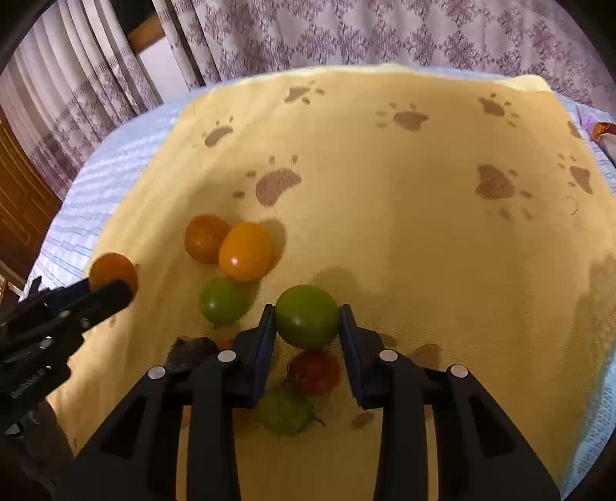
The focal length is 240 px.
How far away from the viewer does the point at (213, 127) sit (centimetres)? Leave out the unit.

28.6

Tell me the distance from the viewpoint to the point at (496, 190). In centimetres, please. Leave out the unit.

13.8

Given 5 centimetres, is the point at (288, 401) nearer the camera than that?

no

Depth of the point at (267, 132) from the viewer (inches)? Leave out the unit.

9.6

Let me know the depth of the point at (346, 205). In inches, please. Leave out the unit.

6.7

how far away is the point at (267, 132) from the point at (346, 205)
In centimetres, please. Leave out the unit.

14.6

